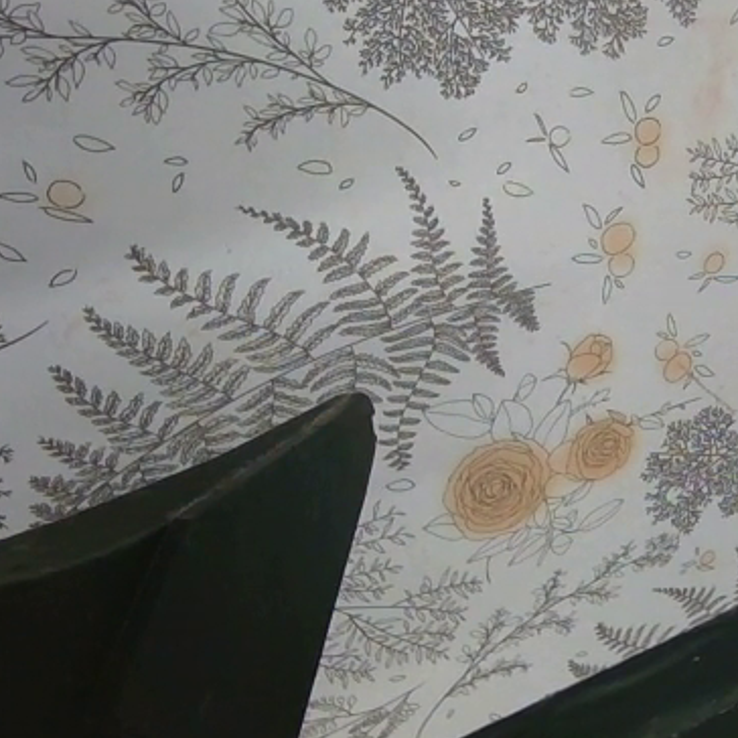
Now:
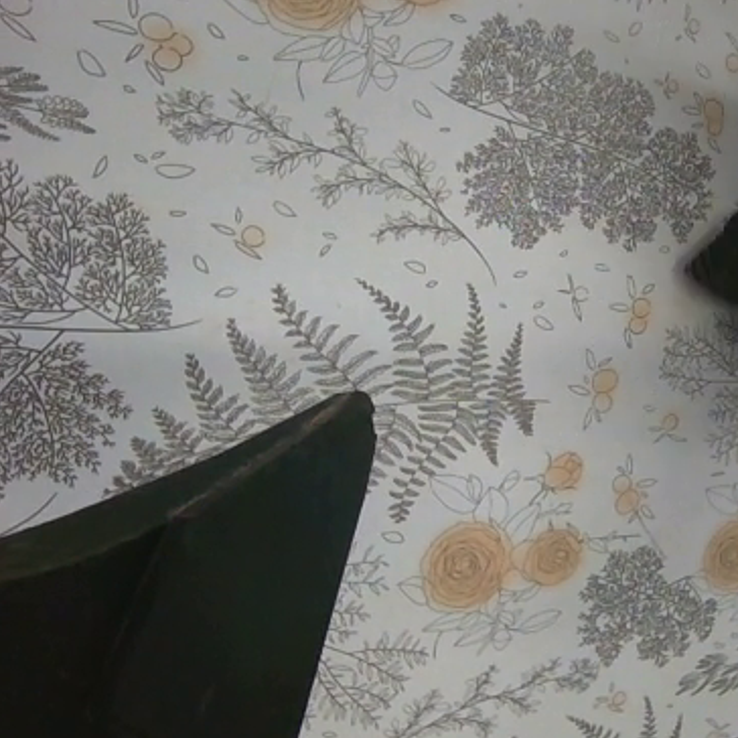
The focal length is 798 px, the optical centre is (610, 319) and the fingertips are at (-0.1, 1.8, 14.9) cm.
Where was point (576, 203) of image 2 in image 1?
[521, 9]
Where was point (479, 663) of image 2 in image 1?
[542, 572]
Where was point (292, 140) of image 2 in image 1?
[58, 38]
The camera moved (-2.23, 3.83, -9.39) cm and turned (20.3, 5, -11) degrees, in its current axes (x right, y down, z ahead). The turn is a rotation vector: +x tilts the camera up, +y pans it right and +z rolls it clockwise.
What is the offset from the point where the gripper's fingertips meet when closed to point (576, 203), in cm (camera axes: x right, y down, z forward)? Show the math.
In image 1: (521, 9)
Lens distortion: small
Corrected for the turn = (521, 9) rotated by (-20.3, -5, 11) degrees = (490, 286)
Shift in x = 490 - 576 = -86 px
Pixels from centre = 490 - 610 = -120 px
Depth = (focal length * move right - pixels from centre * move ahead) / shift = (798 * (-2.23) - (-120) * (-9.39)) / (-86) = (-1779.54 - 1126.8) / (-86) = -2906.34 / (-86) = 33.8 cm
Right of the camera = (x - centre x) * depth / focal length = (576 - 610) * 33.8 / 798 = -1.4 cm
Down from the camera = (y - centre y) * depth / focal length = (203 - 319) * 33.8 / 798 = -4.9 cm
Offset = (right, down, depth) - fingertips = (-1.4, -4.9, 33.8) - (-0.1, 1.8, 14.9) = (-1.3, -6.7, 18.9) cm
Would the fingertips close on that exact spot? no
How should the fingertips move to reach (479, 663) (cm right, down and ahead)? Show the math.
In image 1: (542, 572)
Lens distortion: small
Corrected for the turn = (542, 572) rotated by (-20.3, -5, 11) degrees = (360, 914)
Shift in y = 914 - 663 = 251 px
Pixels from centre = 914 - 319 = 595 px
Depth = (focal length * move down - pixels from centre * move ahead) / shift = (798 * 3.83 - 595 * (-9.39)) / 251 = (3056.34 - (-5587.05)) / 251 = 8643.39 / 251 = 34.4 cm
Right of the camera = (x - centre x) * depth / focal length = (479 - 610) * 34.4 / 798 = -5.6 cm
Down from the camera = (y - centre y) * depth / focal length = (663 - 319) * 34.4 / 798 = 14.8 cm
Offset = (right, down, depth) - fingertips = (-5.6, 14.8, 34.4) - (-0.1, 1.8, 14.9) = (-5.5, 13.0, 19.5) cm
Would the fingertips close on that exact spot? no
